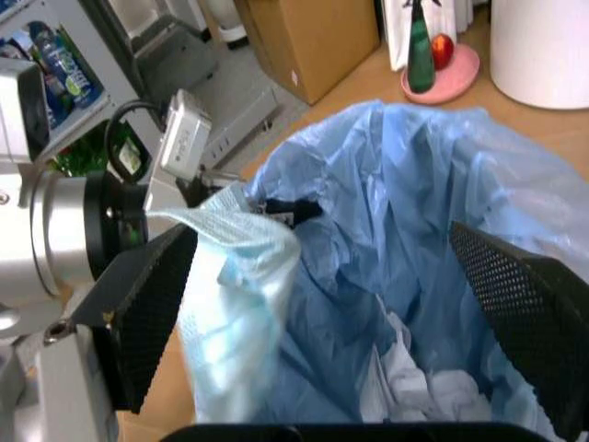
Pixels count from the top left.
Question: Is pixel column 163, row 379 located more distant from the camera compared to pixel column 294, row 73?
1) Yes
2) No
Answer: 2) No

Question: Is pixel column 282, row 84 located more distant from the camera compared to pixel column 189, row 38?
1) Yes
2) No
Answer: 2) No

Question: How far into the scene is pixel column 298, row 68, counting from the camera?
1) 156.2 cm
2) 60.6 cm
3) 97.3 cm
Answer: 3) 97.3 cm

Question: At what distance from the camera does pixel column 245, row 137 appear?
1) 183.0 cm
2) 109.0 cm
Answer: 2) 109.0 cm

